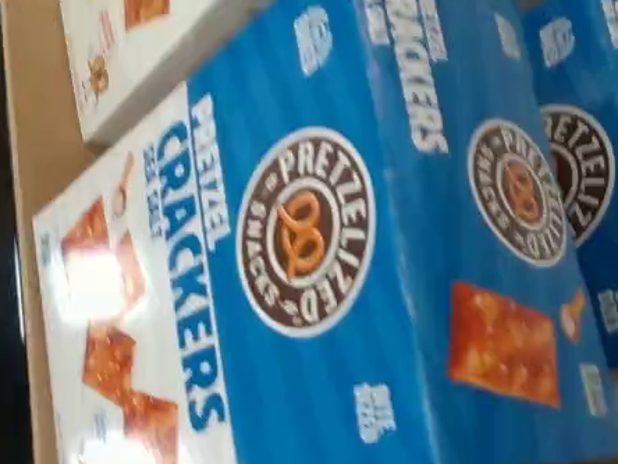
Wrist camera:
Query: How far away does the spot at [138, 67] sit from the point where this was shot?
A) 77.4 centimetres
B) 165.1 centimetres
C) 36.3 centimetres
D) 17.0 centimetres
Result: C) 36.3 centimetres
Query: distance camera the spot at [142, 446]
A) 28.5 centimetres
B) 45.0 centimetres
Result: A) 28.5 centimetres
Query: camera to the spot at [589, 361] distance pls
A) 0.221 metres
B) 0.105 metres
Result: A) 0.221 metres
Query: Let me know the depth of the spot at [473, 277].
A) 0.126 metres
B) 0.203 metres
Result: B) 0.203 metres
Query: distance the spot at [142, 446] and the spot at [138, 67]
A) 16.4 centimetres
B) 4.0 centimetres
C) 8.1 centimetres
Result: A) 16.4 centimetres
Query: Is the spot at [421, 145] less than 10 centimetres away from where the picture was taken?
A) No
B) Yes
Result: A) No
